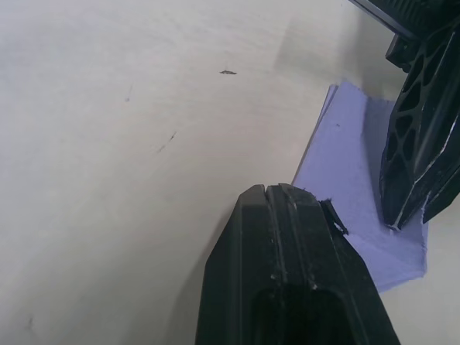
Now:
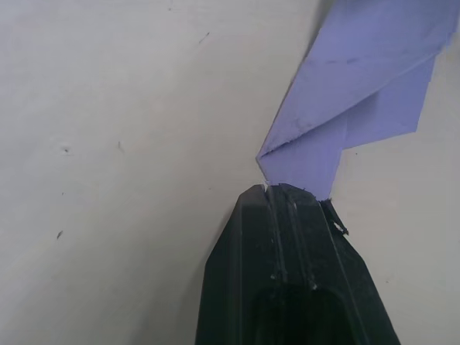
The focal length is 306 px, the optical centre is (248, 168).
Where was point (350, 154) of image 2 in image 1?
hidden
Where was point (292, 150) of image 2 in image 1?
hidden
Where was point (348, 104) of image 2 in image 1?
hidden
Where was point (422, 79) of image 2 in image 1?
hidden
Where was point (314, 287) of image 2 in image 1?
on the gripper
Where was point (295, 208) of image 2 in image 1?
on the gripper
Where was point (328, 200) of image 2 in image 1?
on the gripper
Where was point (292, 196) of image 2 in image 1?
on the gripper
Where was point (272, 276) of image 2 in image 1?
on the gripper
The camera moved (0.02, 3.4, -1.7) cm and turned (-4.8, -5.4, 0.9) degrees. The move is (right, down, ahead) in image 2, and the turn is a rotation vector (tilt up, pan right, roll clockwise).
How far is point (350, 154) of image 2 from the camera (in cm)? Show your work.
Same point in image 1: hidden, so can't triangulate
Estimated depth ≈ 11.0 cm
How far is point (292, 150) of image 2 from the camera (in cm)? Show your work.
Same point in image 1: hidden, so can't triangulate
Estimated depth ≈ 10.9 cm
